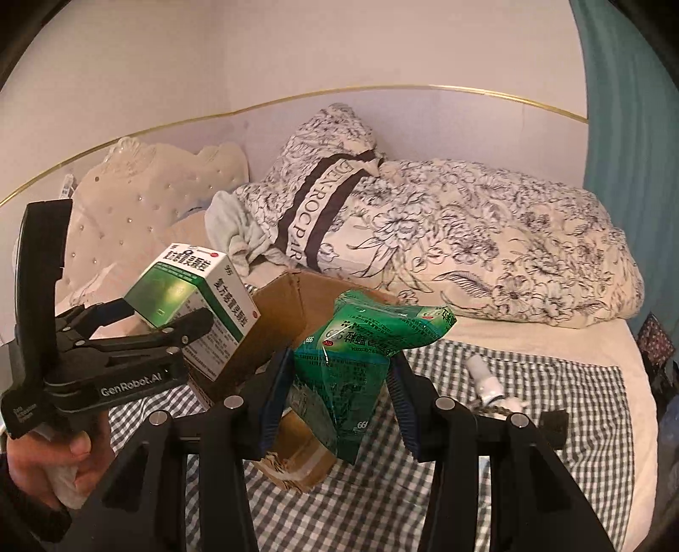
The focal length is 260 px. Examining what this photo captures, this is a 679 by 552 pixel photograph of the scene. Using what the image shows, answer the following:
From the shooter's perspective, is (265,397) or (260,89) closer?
(265,397)

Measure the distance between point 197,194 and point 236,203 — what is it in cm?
75.4

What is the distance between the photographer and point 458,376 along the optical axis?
41.3 cm

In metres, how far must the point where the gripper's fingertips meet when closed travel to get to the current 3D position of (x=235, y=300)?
0.115

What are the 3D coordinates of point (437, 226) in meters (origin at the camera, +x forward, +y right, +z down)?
(0.543, 0.218, -0.130)

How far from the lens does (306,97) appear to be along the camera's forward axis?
1.162 meters

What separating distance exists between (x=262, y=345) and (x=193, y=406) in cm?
17.9

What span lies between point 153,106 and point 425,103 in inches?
57.47

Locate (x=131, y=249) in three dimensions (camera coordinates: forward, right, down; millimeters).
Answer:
(1004, -1044, -183)

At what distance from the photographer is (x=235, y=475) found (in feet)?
0.148

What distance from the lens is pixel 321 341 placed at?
102 mm

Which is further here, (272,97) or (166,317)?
(272,97)

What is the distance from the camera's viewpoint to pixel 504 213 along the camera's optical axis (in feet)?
1.954

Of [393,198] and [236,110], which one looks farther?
[236,110]

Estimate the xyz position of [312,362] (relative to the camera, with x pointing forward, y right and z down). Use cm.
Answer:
(10.2, -1.1, 3.1)

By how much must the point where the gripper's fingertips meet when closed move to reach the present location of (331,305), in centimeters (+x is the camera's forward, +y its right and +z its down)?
(33.0, -1.5, -0.2)

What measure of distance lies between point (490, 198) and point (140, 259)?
102.9cm

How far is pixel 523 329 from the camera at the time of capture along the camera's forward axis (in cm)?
48.0

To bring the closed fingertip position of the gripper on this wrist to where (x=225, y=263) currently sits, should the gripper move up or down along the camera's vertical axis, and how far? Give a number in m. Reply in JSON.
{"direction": "up", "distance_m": 0.053}

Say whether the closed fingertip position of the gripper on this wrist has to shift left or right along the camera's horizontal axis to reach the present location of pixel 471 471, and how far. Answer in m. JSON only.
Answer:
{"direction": "right", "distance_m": 0.030}

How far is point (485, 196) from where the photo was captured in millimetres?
616

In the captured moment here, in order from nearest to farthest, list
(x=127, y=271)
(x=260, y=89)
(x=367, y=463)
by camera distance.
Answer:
(x=367, y=463) < (x=127, y=271) < (x=260, y=89)

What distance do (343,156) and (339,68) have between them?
0.811m

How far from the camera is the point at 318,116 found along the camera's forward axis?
86.9 cm

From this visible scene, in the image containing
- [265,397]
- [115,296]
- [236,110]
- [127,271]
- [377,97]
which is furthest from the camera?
[236,110]

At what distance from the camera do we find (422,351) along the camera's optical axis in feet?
1.552

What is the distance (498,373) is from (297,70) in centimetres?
161.6
